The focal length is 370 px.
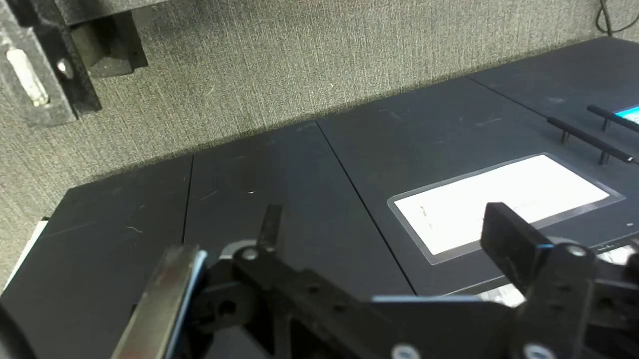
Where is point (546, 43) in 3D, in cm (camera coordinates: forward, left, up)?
(112.5, -69.6, 42.3)

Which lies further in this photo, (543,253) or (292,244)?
(292,244)

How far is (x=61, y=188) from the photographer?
3.427 ft

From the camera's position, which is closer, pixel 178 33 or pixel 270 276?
pixel 270 276

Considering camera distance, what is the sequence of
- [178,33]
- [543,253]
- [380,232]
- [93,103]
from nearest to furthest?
[543,253] → [93,103] → [380,232] → [178,33]

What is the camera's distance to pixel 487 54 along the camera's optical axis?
44.22 inches

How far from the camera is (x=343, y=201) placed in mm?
634

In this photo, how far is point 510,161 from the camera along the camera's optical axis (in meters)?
0.62

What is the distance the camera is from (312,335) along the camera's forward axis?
85 mm

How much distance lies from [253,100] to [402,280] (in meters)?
0.74

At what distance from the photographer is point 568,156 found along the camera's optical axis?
60.4 centimetres

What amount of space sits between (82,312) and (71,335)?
3.8 cm

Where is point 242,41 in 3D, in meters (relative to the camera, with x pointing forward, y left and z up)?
(0.956, 0.201, 0.363)

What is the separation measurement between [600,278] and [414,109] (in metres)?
0.80

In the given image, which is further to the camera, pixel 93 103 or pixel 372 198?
pixel 372 198

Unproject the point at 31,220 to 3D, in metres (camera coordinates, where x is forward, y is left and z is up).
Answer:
(1.072, 0.845, -0.116)

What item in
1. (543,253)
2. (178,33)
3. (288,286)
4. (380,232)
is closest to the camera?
(288,286)

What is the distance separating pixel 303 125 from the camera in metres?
0.94

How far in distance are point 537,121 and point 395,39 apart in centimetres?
48.2

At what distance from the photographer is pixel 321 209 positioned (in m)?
0.63

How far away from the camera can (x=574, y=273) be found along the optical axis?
0.326 ft

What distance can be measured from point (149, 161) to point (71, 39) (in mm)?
989

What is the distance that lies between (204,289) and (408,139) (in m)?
0.70
